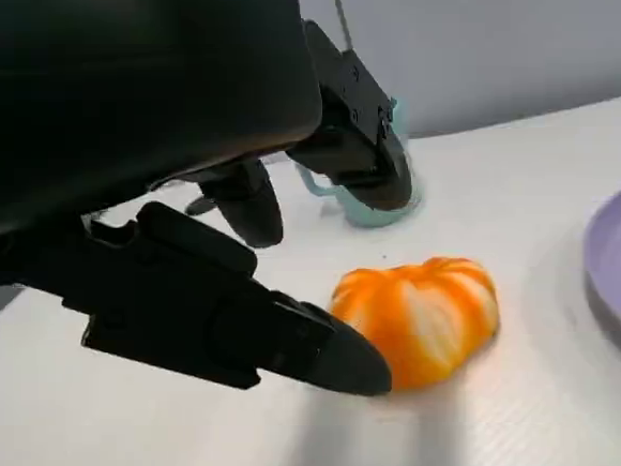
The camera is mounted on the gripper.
farthest of the surface at [374, 462] and the surface at [267, 381]: The surface at [267, 381].
shallower of the surface at [491, 326] and the surface at [114, 285]: The surface at [114, 285].
the surface at [600, 103] distance from lens: 0.416 m.
lens-to-surface at [594, 297] distance: 0.237 m.
the surface at [311, 400] range from camera: 0.252 m.
the surface at [491, 326] / the surface at [600, 103] distance: 0.327 m.
